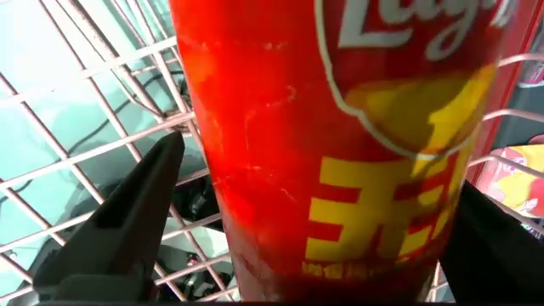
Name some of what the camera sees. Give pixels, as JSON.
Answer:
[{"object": "red can", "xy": [341, 145]}]

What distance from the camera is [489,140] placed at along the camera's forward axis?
0.246 m
